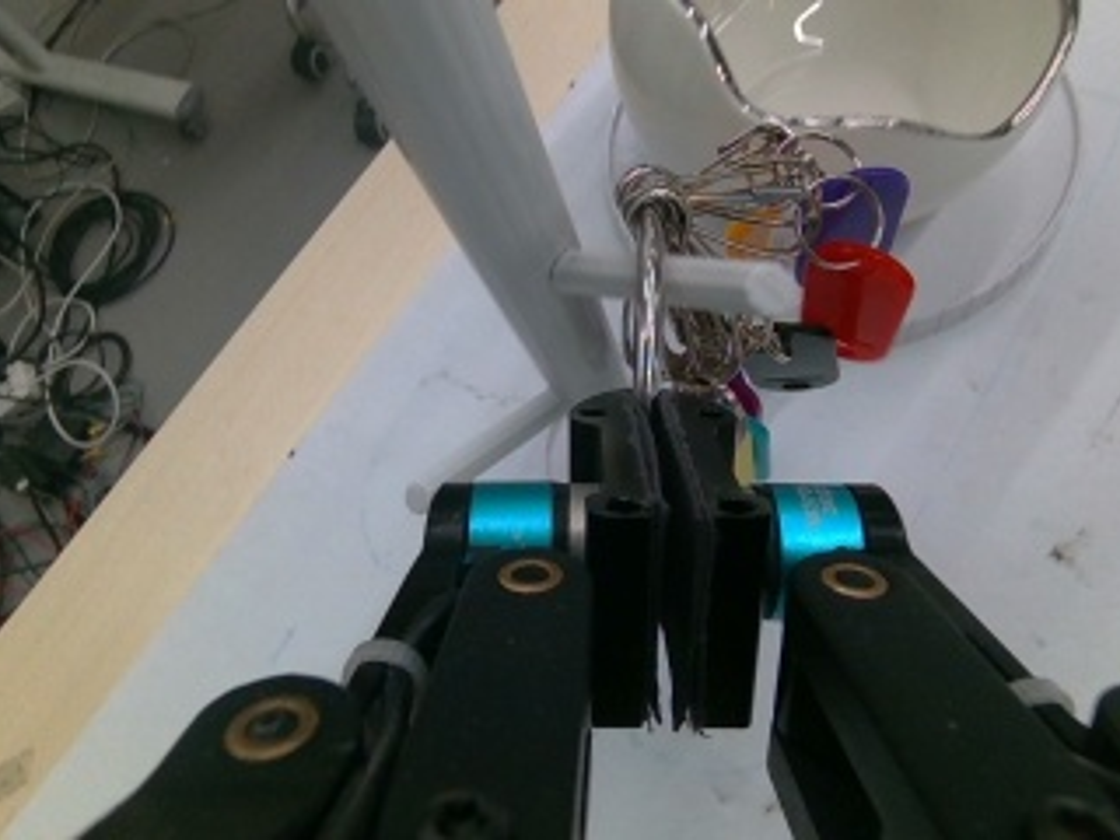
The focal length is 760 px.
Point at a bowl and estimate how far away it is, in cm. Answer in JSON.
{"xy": [911, 78], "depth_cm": 26.0}
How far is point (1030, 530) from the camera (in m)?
0.227
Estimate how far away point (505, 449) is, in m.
0.180
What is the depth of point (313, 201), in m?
1.280
